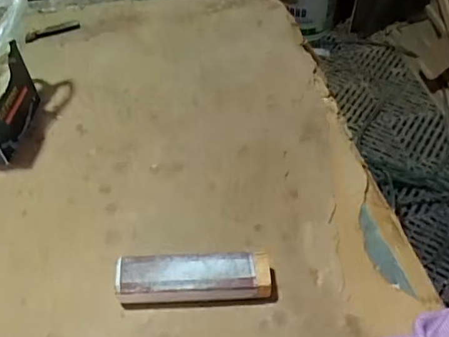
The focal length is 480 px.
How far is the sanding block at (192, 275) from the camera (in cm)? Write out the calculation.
Opposite edges: (114, 280), (271, 275)
True size ~ 16.3 cm
Size in pixels = sqrt((271 - 114)**2 + (280 - 275)**2) = 157 px
Distance = focal length * true size / size in pixels = 480 * 16.3 / 157 = 49.8 cm
